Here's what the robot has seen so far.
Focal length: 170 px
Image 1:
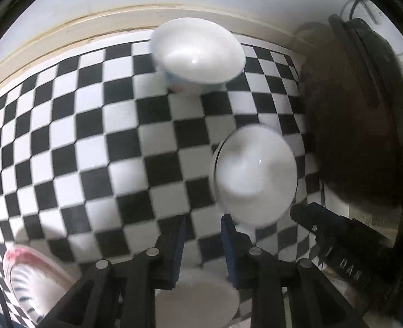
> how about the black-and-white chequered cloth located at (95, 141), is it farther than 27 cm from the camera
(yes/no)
No.
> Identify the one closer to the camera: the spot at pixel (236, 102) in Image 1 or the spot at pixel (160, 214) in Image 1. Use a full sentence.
In the comparison between the spot at pixel (236, 102) in Image 1 and the spot at pixel (160, 214) in Image 1, the closer to the camera is the spot at pixel (160, 214) in Image 1.
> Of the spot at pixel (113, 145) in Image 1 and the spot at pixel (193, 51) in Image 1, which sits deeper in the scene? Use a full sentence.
Measured from the camera, the farther of the spot at pixel (113, 145) in Image 1 and the spot at pixel (193, 51) in Image 1 is the spot at pixel (193, 51) in Image 1.
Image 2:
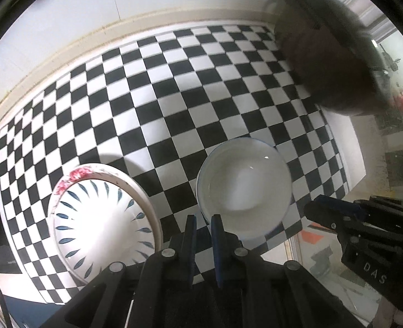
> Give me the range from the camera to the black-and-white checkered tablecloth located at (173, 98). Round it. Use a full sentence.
The black-and-white checkered tablecloth located at (173, 98) sits 29 cm from the camera.
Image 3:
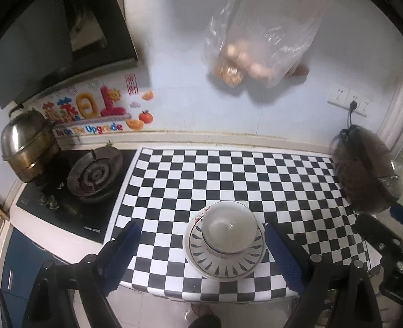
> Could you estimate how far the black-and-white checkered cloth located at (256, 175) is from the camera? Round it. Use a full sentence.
The camera depth at the black-and-white checkered cloth located at (256, 175) is 57 cm.
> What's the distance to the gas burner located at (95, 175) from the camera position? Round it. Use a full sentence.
The estimated depth of the gas burner located at (95, 175) from the camera is 56 cm.
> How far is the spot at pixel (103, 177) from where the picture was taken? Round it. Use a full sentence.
Along the camera's viewing axis, the spot at pixel (103, 177) is 54 cm out.
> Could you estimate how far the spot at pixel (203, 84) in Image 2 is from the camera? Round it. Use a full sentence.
Along the camera's viewing axis, the spot at pixel (203, 84) in Image 2 is 30 cm out.
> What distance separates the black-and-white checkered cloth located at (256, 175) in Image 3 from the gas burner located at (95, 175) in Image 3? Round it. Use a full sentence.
Between the black-and-white checkered cloth located at (256, 175) in Image 3 and the gas burner located at (95, 175) in Image 3, the distance is 60 cm.
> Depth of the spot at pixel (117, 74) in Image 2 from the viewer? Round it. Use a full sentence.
The camera sees the spot at pixel (117, 74) in Image 2 at a depth of 28 cm.
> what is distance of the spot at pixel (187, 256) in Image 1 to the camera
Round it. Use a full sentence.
The spot at pixel (187, 256) in Image 1 lies at roughly 20 cm from the camera.
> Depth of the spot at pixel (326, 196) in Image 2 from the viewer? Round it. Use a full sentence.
Looking through the camera, the spot at pixel (326, 196) in Image 2 is about 14 cm away.
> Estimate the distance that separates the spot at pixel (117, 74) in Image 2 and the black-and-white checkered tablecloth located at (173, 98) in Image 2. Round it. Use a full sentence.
distance from the spot at pixel (117, 74) in Image 2 to the black-and-white checkered tablecloth located at (173, 98) in Image 2 is roughly 14 cm
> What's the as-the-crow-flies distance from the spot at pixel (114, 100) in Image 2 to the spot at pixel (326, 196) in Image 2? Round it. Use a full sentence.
As the crow flies, the spot at pixel (114, 100) in Image 2 to the spot at pixel (326, 196) in Image 2 is 36 cm.
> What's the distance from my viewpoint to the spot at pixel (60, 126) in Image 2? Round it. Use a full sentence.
The camera sees the spot at pixel (60, 126) in Image 2 at a depth of 25 cm.
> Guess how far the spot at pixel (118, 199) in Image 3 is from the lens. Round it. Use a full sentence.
From where the picture was taken, the spot at pixel (118, 199) in Image 3 is about 50 cm away.
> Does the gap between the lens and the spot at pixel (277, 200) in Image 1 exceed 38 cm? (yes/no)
No.
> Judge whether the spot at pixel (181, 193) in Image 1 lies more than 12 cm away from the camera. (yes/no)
Yes.
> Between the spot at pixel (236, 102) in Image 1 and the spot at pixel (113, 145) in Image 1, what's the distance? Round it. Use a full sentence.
The direct distance between the spot at pixel (236, 102) in Image 1 and the spot at pixel (113, 145) in Image 1 works out to 18 cm.
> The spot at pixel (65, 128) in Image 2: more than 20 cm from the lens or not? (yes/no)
Yes.
